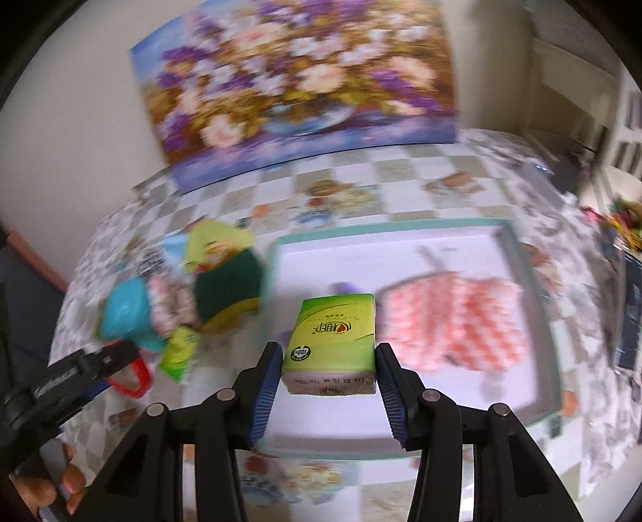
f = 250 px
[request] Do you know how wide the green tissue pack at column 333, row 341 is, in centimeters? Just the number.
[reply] 4.3
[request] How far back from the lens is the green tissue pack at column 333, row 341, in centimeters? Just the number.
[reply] 11.9
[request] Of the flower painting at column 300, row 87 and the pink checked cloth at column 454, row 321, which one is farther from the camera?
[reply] flower painting
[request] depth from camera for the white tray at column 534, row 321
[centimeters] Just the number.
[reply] 19.6
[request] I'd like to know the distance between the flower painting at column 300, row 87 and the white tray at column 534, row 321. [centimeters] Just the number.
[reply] 48.1
